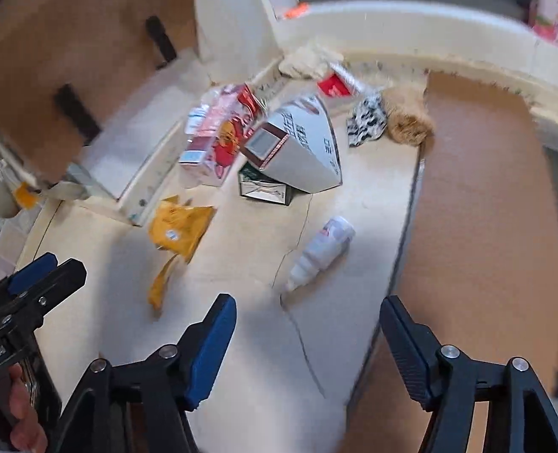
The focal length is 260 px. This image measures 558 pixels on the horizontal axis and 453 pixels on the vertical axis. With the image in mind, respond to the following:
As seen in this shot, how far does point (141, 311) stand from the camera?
316 millimetres

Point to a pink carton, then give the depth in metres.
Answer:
(215, 135), 0.330 metres

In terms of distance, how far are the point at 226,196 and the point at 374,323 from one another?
24.5 cm

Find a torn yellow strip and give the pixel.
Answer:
(160, 284)

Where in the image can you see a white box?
(299, 148)

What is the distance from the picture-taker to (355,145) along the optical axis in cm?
32.2

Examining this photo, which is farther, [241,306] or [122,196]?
[122,196]

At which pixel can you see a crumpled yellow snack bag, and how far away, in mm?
(180, 228), 303 mm

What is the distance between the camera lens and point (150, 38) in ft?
0.952

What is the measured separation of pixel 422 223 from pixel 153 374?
0.844 ft

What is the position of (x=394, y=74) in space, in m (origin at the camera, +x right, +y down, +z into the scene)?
(0.200, -0.277, 0.382)

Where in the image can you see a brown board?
[478, 208]

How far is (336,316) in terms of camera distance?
0.235m

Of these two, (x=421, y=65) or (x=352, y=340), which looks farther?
(x=421, y=65)

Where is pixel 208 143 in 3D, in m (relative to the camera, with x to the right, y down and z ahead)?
(-0.093, -0.108, 0.324)

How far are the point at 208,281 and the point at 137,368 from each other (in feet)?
0.767

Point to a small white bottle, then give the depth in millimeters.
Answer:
(322, 249), 242 millimeters

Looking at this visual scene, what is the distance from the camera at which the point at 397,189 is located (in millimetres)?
271

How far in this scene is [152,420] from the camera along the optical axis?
4.8cm

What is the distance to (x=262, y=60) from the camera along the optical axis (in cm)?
43.5

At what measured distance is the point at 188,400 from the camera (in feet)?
0.202

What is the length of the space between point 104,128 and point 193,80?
0.668ft
